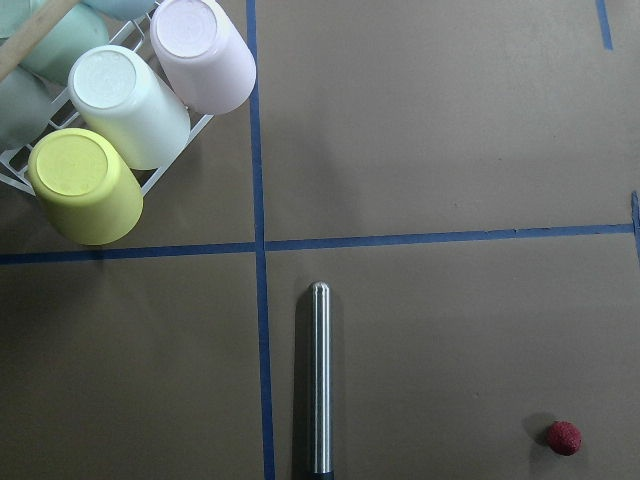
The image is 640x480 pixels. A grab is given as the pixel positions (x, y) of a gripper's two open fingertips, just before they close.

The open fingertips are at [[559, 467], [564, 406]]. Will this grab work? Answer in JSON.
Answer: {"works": true}

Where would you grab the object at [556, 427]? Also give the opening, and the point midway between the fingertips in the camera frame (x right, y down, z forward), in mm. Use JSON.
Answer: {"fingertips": [[536, 464], [581, 408]], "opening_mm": 70, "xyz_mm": [231, 187, 449]}

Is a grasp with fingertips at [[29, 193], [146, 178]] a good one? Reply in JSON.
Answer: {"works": true}

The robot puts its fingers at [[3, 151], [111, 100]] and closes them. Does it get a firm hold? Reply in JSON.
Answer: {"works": false, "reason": "misses"}

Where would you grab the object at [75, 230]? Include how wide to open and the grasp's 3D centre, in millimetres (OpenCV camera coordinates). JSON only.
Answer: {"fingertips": [[32, 217], [129, 143]], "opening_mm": 85, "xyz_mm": [-173, -46, 336]}

